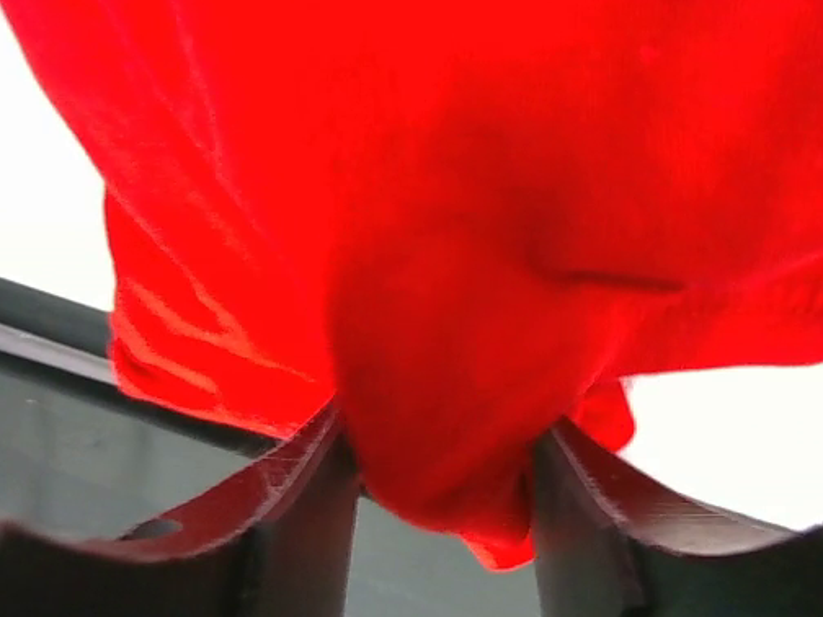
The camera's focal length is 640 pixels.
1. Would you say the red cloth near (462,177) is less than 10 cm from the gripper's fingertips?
yes
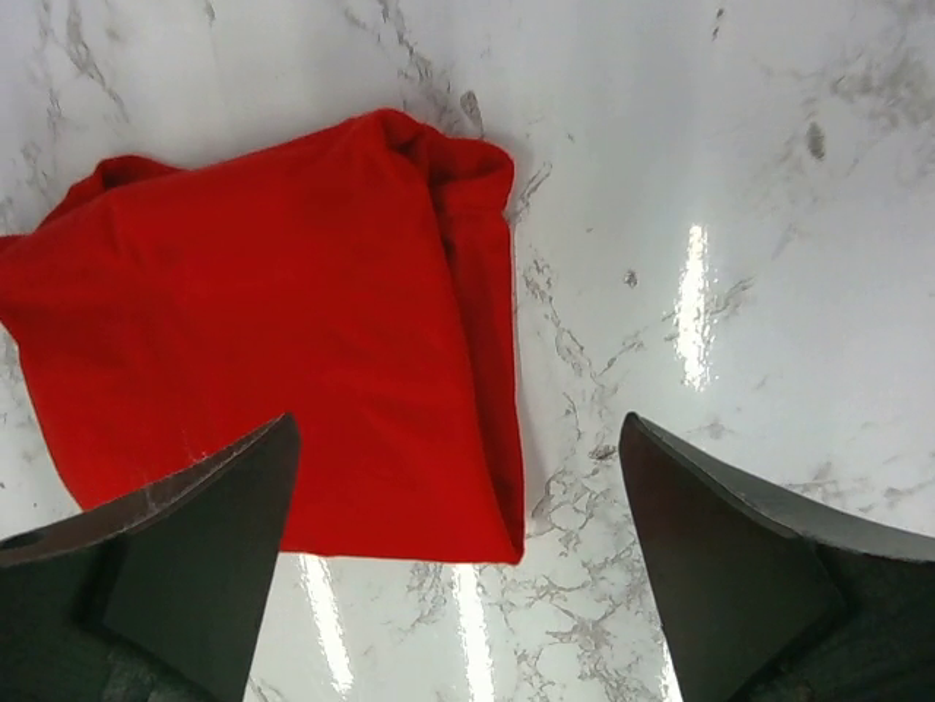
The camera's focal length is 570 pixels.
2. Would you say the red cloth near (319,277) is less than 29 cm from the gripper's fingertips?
yes
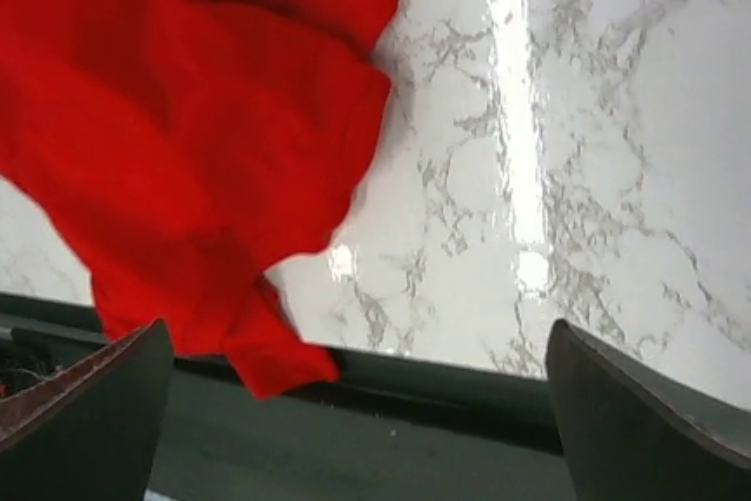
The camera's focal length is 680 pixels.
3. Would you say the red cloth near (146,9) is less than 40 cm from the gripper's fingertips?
yes
